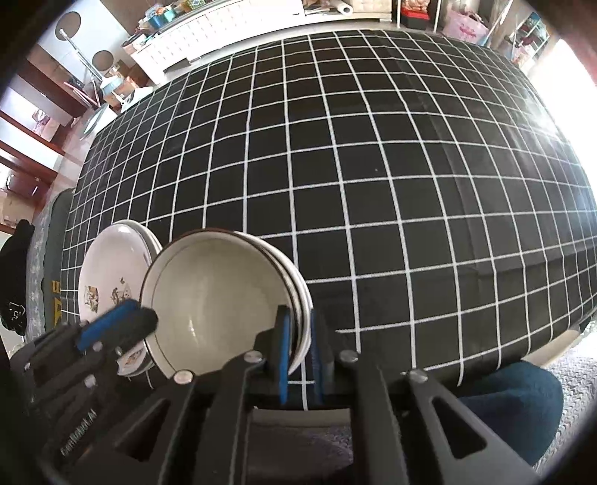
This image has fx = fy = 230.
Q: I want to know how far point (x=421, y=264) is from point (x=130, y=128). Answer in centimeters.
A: It's about 55.4 centimeters.
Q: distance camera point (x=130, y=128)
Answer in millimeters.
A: Looks like 323 millimeters.
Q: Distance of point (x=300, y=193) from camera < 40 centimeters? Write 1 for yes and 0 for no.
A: 1
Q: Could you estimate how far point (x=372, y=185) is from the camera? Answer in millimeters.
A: The camera is 204 millimeters from point (x=372, y=185).
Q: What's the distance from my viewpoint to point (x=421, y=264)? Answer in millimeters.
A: Roughly 182 millimeters from the viewpoint.
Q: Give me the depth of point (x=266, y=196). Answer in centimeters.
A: The depth is 22.2 centimeters.
